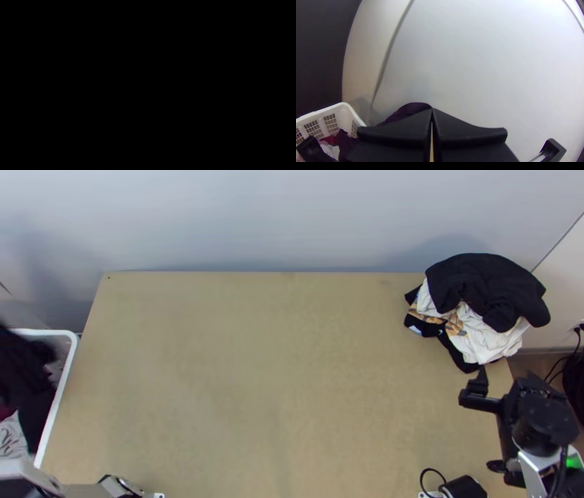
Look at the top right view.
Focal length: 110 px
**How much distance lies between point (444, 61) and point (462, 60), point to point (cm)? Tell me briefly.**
It's about 7 centimeters.

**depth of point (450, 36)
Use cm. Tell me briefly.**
The camera is 43 centimeters from point (450, 36).

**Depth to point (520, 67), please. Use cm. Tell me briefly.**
Around 36 centimeters.

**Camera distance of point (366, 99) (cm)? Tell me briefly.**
It's 69 centimeters away.

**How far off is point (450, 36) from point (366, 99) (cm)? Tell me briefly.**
Close to 72 centimeters.

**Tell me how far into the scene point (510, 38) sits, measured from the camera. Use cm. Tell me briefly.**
I'd say 35 centimeters.

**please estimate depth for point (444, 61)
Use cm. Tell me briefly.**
Somewhere near 46 centimeters.

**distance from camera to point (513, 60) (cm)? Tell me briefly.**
I'd estimate 37 centimeters.

